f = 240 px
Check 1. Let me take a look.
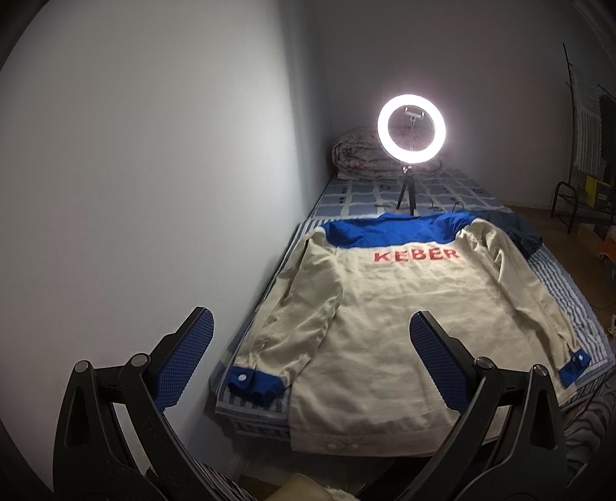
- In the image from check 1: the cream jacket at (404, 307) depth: 20 in
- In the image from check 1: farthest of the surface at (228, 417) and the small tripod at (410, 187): the small tripod at (410, 187)
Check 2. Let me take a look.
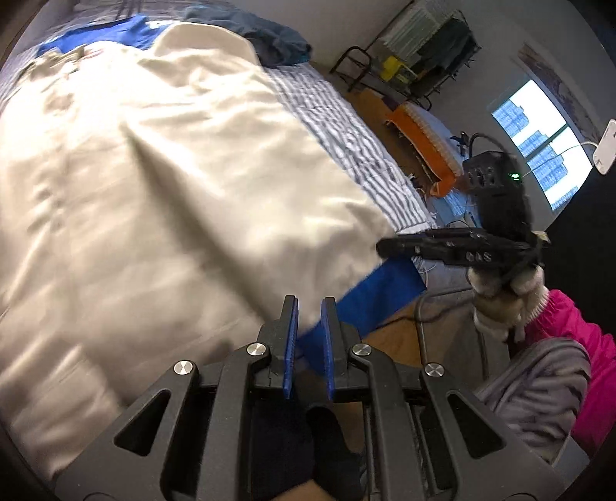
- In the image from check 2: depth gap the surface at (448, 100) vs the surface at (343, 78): 24 in
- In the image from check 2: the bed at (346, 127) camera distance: 18 in
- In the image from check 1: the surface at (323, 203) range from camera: 46 in
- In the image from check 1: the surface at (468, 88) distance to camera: 51 in
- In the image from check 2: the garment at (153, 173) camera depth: 7 in
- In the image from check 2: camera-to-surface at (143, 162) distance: 6 in
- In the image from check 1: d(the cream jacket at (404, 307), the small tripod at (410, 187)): 23 in
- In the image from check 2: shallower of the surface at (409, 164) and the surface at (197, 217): the surface at (197, 217)
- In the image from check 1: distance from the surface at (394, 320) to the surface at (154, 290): 18 in
